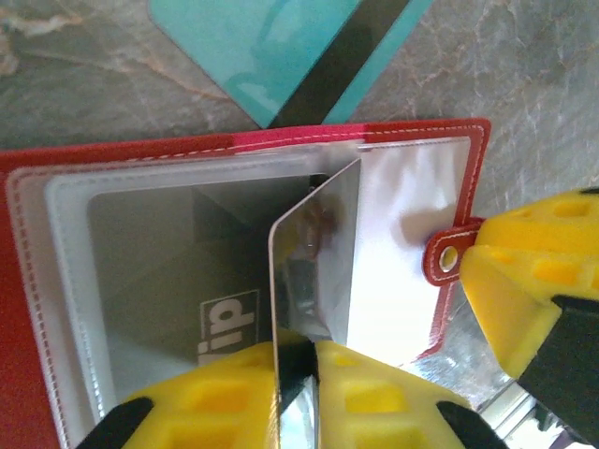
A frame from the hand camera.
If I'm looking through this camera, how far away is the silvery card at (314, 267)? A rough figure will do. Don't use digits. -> nine centimetres
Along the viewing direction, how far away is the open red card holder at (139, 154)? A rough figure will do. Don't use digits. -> seven centimetres
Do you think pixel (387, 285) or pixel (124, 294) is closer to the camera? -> pixel (124, 294)
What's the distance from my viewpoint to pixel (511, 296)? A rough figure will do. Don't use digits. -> eleven centimetres
